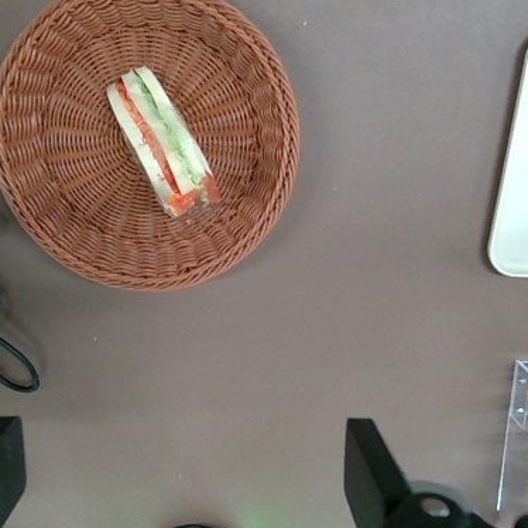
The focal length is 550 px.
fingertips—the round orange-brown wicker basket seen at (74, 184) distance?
Around 449 mm
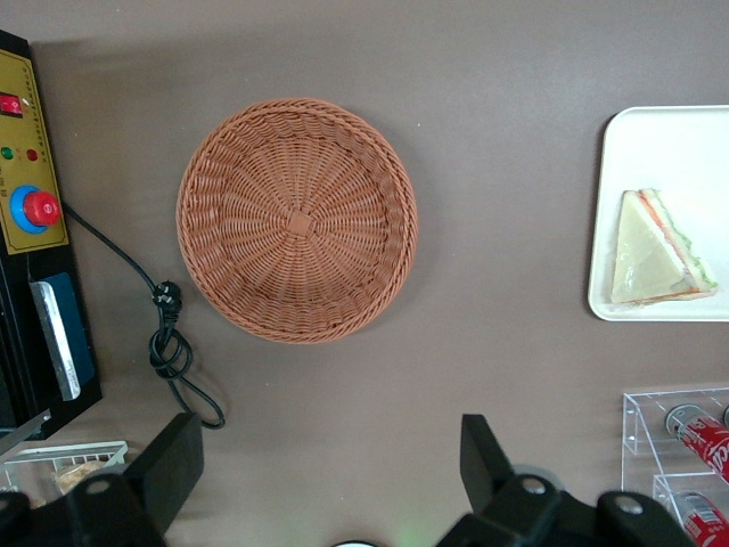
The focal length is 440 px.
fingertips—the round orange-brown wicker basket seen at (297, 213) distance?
Around 433 mm
